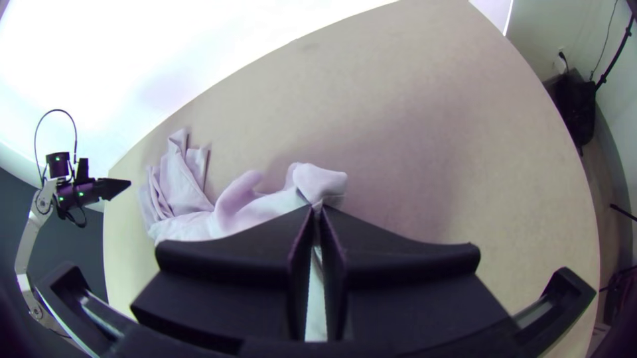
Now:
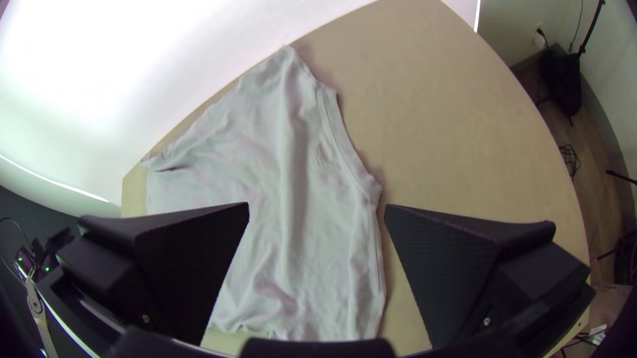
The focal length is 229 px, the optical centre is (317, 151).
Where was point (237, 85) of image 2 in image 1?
[228, 83]
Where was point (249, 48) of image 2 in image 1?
[247, 40]
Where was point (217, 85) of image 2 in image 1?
[208, 81]
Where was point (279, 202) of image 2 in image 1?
hidden
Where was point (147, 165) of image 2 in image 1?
[131, 161]
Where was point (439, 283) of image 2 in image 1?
on the gripper
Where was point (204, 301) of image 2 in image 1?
on the gripper
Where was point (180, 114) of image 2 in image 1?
[167, 109]
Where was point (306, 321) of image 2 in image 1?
out of view
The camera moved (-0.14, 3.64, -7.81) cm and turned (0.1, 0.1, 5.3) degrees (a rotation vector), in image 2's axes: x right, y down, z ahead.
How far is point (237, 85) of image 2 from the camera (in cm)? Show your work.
Match in image 1: (228, 83)
Lens distortion: too large to triangulate
Depth: about 48.8 cm
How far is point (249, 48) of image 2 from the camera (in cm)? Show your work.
Match in image 1: (247, 40)
Lens distortion: too large to triangulate
Depth: about 47.3 cm
